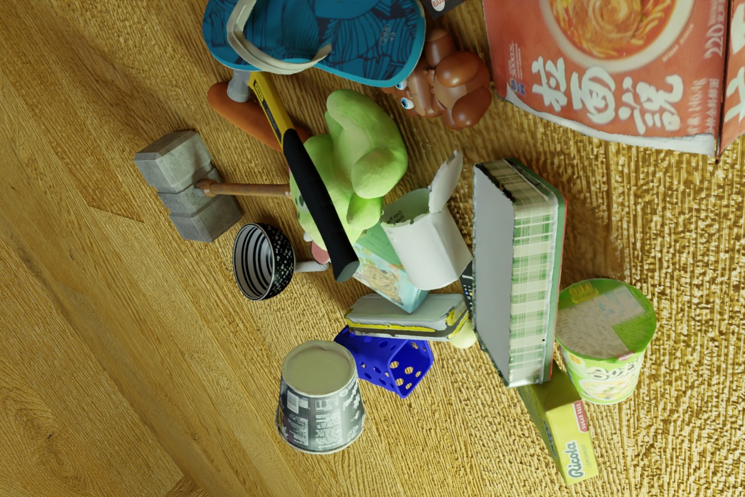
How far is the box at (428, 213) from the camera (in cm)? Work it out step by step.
Opposite edges: (442, 163), (452, 283)
True span ≈ 13.0 cm
Span in the image = √((452 − 442)² + (283 − 163)²) = 120 px
Focal length ≈ 630 px
Depth = focal length × true span / span in the image = 630 × 13.0 / 120 = 68.2 cm
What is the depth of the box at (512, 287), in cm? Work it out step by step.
Opposite edges: (516, 160), (512, 387)
True span ≈ 22.1 cm
Span in the image = √((516 − 512)² + (387 − 160)²) = 227 px
Depth = focal length × true span / span in the image = 630 × 22.1 / 227 = 61.3 cm
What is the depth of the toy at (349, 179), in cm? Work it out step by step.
Opposite edges: (382, 108), (315, 242)
True span ≈ 16.9 cm
Span in the image = √((382 − 315)² + (242 − 108)²) = 150 px
Depth = focal length × true span / span in the image = 630 × 16.9 / 150 = 71.0 cm
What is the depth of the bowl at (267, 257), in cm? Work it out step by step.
Opposite edges: (263, 223), (263, 300)
True span ≈ 12.0 cm
Span in the image = 300 − 223 = 77 px
Depth = focal length × true span / span in the image = 630 × 12.0 / 77 = 98.2 cm
